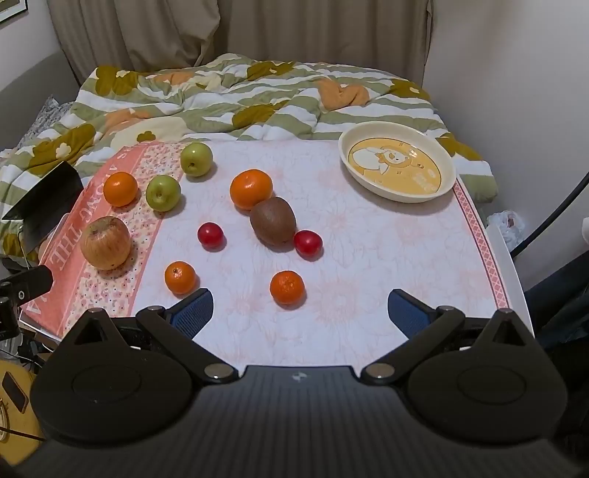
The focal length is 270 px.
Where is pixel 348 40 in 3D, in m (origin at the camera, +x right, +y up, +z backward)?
(0.283, 1.037, -1.260)

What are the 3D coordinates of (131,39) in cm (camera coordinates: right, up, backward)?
(-90.8, 102.4, -103.7)

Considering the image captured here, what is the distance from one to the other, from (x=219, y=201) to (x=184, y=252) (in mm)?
96

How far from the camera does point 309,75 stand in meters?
1.081

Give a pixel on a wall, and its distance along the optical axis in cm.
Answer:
[515,110], 63.5 cm

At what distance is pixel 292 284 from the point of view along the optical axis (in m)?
0.278

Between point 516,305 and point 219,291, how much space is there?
0.365 meters

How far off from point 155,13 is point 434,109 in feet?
4.716

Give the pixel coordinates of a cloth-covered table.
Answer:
(368,257)

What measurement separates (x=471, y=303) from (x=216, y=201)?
1.236 ft

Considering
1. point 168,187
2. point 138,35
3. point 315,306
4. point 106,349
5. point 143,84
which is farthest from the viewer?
point 138,35

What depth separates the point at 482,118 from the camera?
0.836 m

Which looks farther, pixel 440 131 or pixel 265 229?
pixel 440 131

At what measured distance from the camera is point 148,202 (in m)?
0.349

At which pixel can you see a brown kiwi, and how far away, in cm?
(272,220), 32.2 cm

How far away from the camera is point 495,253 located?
30.8 cm

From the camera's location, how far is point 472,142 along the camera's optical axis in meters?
0.927

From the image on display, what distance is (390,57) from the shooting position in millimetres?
1321

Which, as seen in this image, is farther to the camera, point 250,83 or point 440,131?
point 250,83

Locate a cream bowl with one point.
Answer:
[398,191]

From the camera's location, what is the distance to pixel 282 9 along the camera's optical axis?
1.117 meters
